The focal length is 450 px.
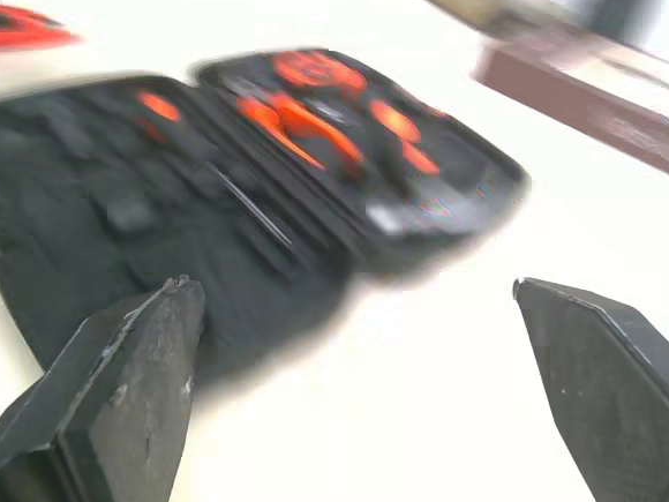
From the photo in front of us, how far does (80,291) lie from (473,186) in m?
0.229

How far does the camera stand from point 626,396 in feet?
0.213

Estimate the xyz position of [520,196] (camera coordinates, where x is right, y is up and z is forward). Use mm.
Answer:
(118, 34, 290)

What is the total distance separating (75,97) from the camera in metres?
0.304

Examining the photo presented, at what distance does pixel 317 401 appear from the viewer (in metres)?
0.195

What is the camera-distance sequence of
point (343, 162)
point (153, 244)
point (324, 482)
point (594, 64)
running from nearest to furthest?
point (324, 482) < point (153, 244) < point (343, 162) < point (594, 64)

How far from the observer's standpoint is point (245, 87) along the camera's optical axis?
1.145 feet

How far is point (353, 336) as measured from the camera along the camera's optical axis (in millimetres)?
222

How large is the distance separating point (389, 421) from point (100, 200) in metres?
0.187

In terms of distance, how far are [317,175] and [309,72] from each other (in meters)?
0.140

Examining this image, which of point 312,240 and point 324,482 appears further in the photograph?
point 312,240

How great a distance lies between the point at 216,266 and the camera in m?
0.221

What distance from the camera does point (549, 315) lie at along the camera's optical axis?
0.287ft

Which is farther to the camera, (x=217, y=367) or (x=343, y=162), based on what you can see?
(x=343, y=162)

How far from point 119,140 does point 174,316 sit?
25.2cm

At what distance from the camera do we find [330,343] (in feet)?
0.712

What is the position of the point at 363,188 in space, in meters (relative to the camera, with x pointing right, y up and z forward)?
(0.018, 0.038, 0.280)

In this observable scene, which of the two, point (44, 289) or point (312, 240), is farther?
point (312, 240)

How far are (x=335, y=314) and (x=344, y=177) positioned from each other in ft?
0.325

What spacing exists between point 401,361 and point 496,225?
0.109 metres

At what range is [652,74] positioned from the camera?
0.456 meters

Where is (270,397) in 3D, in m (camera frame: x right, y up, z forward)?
(-0.028, -0.063, 0.194)

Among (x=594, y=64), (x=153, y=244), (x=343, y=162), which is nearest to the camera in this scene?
(x=153, y=244)
